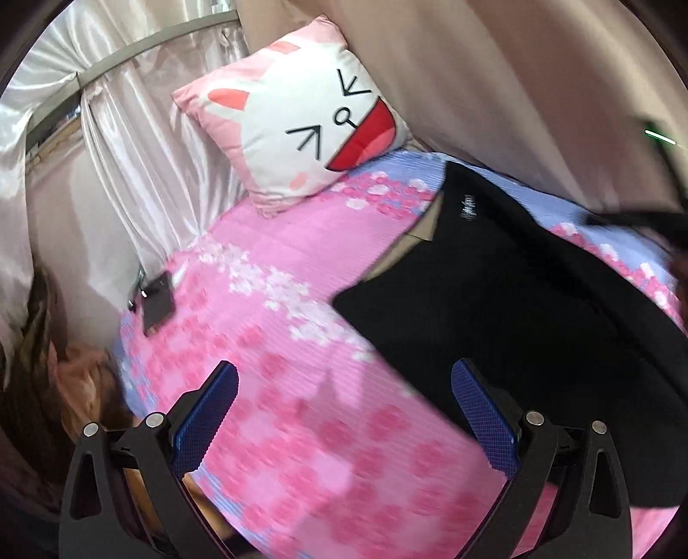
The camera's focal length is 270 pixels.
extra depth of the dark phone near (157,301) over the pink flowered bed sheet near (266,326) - 3 in
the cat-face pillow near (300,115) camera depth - 15 in
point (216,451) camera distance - 9 in
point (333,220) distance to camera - 17 in
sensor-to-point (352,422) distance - 9 in
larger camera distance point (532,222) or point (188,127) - point (188,127)
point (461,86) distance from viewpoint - 13 in
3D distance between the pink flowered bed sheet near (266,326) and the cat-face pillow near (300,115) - 14 in
